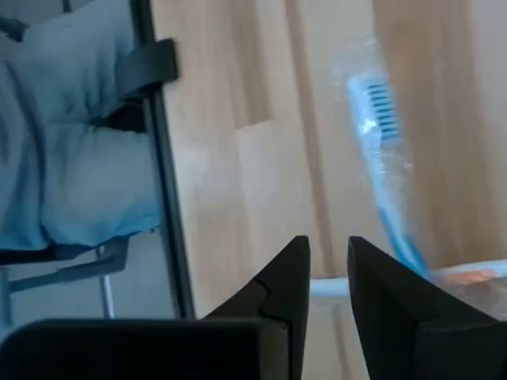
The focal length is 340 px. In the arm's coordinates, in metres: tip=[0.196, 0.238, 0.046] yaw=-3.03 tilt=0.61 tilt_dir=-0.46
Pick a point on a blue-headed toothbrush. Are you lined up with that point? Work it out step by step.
Blue-headed toothbrush: at (381, 168)
Going straight down, the gripper lands at: (380, 227)
Gap right in the image ≈ -0.001 m
Gap up in the image ≈ 0.027 m
Image right, in the arm's axes = (cos(yaw), sin(yaw)) = (cos(-3.03), sin(-3.03)) = (-0.994, -0.111)
Image up, in the arm's axes = (-sin(yaw), cos(yaw)) = (0.111, -0.994)
Move = gap right × image right + gap up × image up = -0.001 × (-0.994, -0.111) + 0.027 × (0.111, -0.994) = (0.004, -0.027) m
Goal = tip + move = (0.196, 0.238) + (0.004, -0.027) = (0.200, 0.211) m
Distance to move = √(0.004² + (-0.027)²) = 0.027 m
Lined up (within 0.02 m)? 0.027 ≥ 0.02, so no
